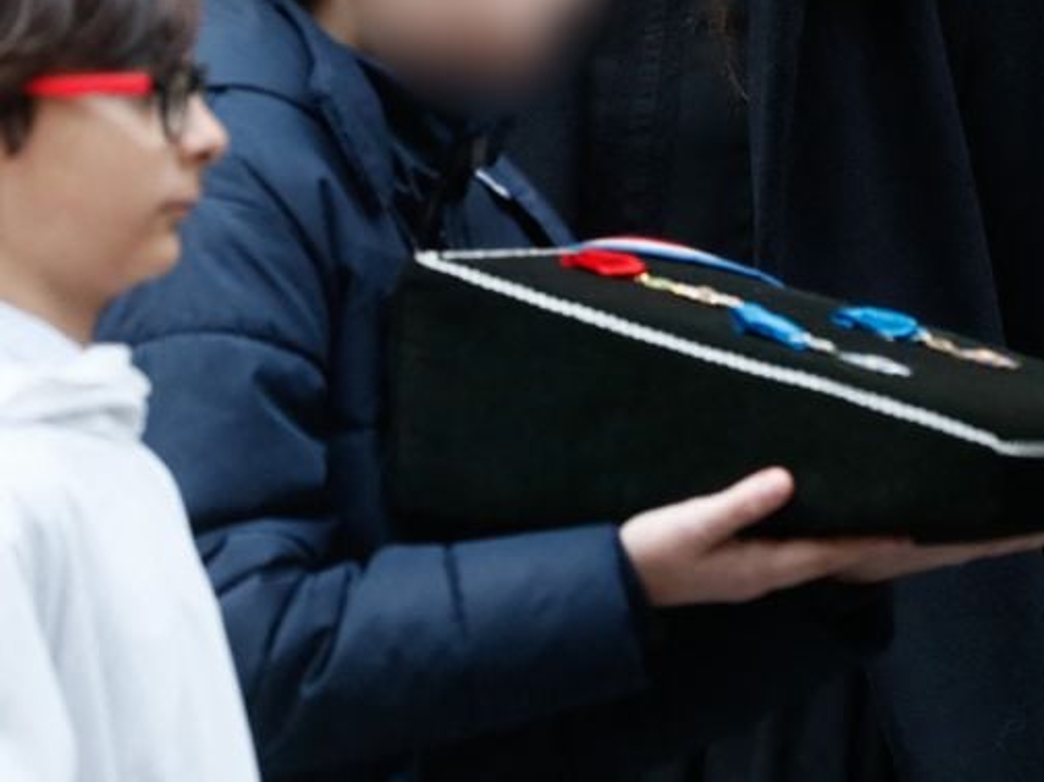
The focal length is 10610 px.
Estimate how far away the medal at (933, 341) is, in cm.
556.1
